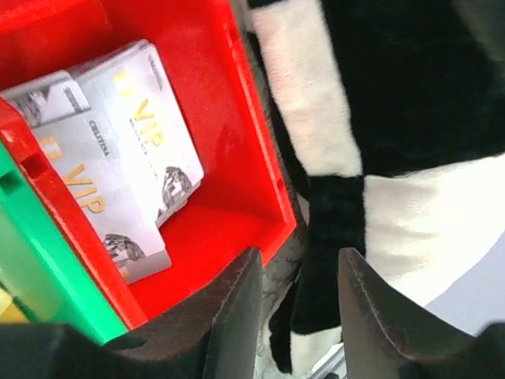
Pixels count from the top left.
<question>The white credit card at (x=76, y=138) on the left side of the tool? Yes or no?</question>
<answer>Yes</answer>
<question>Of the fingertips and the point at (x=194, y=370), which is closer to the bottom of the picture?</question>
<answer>The point at (x=194, y=370)</answer>
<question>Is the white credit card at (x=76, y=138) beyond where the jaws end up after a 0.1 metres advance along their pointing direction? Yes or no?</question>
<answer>No</answer>
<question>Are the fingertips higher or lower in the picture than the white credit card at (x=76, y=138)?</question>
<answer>Lower</answer>
